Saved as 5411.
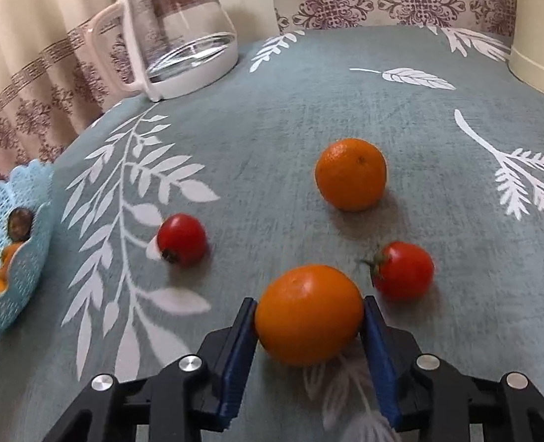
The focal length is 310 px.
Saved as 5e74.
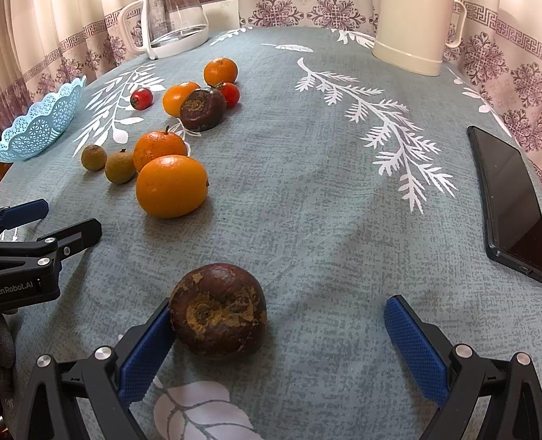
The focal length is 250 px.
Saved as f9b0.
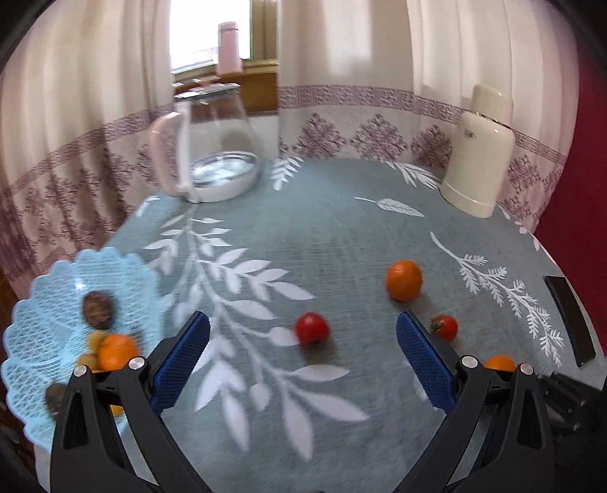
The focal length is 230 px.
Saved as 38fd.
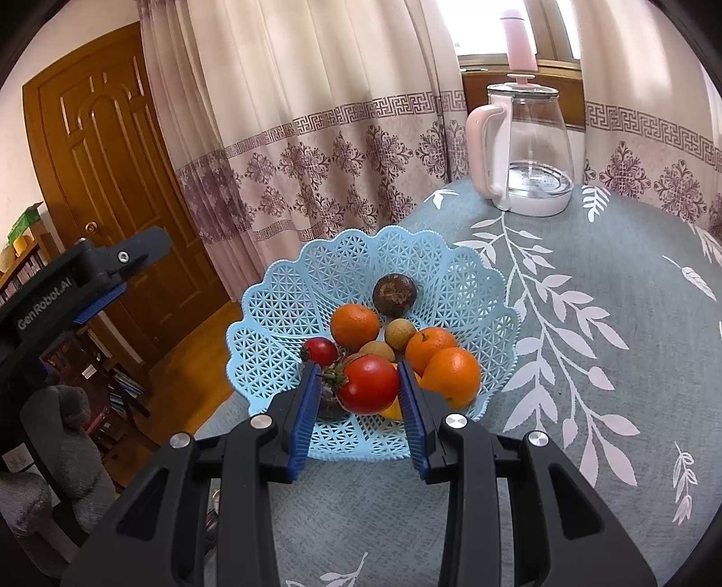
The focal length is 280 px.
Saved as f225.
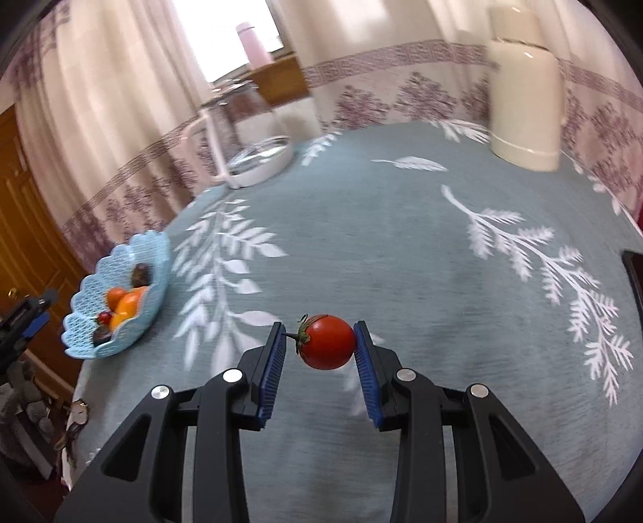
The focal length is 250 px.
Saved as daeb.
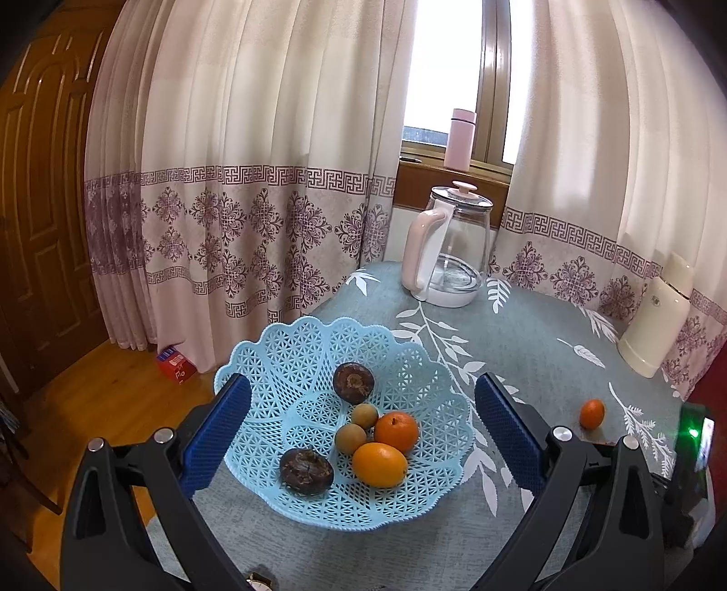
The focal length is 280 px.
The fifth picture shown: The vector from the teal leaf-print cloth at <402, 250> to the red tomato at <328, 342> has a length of 13.1 cm.
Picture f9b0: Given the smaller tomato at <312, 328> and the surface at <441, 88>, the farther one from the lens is the surface at <441, 88>.
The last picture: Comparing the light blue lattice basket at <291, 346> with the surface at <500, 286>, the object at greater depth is the surface at <500, 286>.
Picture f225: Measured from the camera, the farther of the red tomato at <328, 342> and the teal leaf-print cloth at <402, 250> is the teal leaf-print cloth.
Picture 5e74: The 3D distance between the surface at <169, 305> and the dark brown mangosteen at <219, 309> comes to 2.4 cm.
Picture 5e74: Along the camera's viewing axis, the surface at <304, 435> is 7.2 cm out.
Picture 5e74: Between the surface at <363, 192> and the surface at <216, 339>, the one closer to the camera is the surface at <216, 339>.
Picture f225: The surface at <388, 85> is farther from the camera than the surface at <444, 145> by 10.3 cm.
